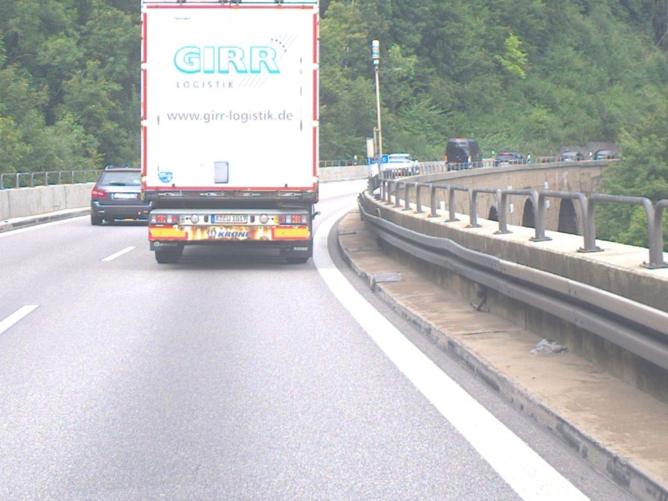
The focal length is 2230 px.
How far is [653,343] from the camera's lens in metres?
12.4

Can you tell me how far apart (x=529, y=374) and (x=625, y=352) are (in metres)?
0.87

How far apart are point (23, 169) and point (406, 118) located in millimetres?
11429

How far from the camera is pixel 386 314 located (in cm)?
2236

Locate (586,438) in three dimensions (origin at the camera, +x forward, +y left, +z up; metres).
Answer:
(11.85, -1.32, -0.98)

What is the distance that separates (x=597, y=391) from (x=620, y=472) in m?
2.74

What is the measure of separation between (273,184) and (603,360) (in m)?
16.1

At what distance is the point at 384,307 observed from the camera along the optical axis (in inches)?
921

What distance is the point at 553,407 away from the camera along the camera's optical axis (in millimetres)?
13171

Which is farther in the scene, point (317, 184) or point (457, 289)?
point (317, 184)

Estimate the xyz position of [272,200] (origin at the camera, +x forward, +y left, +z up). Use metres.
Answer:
(34.87, 0.96, 0.78)

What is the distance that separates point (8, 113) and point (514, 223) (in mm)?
42518

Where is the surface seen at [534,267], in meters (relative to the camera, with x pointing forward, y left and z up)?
(17.13, -1.53, -0.13)

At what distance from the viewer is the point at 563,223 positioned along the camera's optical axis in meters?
17.9

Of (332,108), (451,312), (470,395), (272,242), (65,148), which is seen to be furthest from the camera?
(65,148)

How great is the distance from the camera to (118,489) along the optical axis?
1034 centimetres

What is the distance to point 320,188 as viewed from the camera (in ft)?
103

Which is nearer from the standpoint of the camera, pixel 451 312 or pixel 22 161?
pixel 451 312

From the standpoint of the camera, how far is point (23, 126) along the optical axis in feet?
209

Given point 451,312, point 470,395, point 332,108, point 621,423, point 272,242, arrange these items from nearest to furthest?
point 621,423 < point 470,395 < point 451,312 < point 332,108 < point 272,242

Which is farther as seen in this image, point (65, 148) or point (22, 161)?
point (65, 148)

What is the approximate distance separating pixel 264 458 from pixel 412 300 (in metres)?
12.5

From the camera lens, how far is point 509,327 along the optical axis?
18.4m
